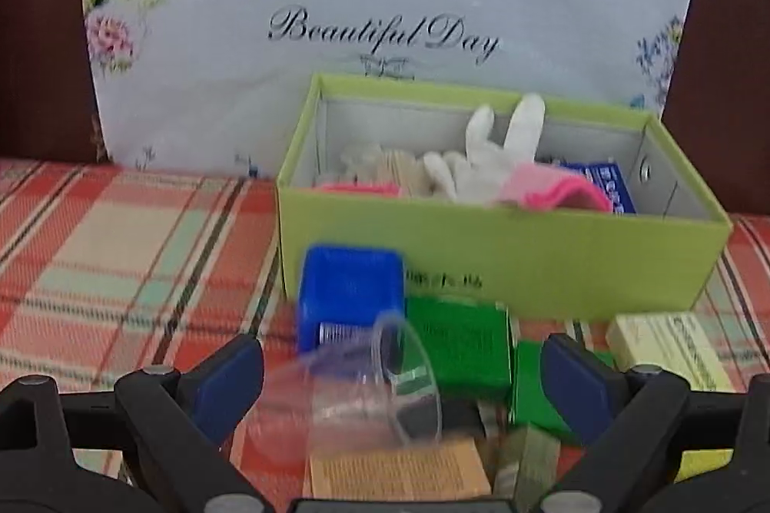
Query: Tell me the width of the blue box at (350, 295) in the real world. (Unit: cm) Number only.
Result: 5.5
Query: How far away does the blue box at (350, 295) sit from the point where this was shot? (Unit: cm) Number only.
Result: 29.1
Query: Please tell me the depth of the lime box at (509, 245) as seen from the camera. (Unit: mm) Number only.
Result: 323
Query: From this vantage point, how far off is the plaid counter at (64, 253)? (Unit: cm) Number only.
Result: 36.4
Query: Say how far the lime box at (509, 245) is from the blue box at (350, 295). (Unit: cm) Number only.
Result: 9.7
